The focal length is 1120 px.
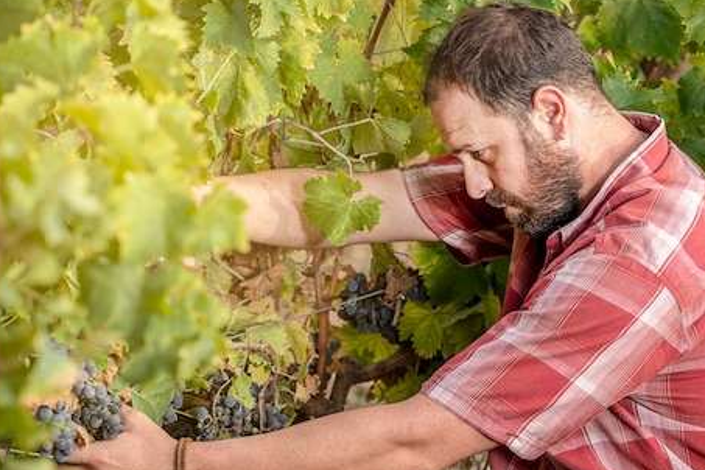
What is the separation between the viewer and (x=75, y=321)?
168cm

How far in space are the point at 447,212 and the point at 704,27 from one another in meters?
0.74

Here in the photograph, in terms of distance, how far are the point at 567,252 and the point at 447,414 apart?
0.36 m

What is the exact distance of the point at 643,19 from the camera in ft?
9.51

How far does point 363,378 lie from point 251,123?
0.87 metres

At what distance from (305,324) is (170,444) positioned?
680 mm

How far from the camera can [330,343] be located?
268 cm

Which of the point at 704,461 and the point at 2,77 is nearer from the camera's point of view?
the point at 2,77

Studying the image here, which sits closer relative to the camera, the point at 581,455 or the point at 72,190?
the point at 72,190

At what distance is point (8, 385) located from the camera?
3.06 feet

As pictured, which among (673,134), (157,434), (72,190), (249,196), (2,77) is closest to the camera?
(72,190)

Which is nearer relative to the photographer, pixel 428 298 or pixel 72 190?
pixel 72 190

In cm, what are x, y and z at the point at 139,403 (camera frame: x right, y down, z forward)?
(-39, 31, 208)

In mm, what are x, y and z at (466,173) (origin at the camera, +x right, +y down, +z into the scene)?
(216, -117, 2120)

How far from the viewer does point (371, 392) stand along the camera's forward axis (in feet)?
10.3

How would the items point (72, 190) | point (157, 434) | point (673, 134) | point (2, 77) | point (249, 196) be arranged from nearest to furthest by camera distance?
1. point (72, 190)
2. point (2, 77)
3. point (157, 434)
4. point (249, 196)
5. point (673, 134)

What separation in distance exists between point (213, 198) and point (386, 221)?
1.41m

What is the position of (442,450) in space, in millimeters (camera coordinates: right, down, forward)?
(157, 375, 1933)

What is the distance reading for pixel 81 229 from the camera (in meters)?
1.03

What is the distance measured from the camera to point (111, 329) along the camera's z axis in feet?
3.31

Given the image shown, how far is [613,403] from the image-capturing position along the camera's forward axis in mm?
2015

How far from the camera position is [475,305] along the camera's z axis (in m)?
2.65

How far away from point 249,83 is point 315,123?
1.50 ft
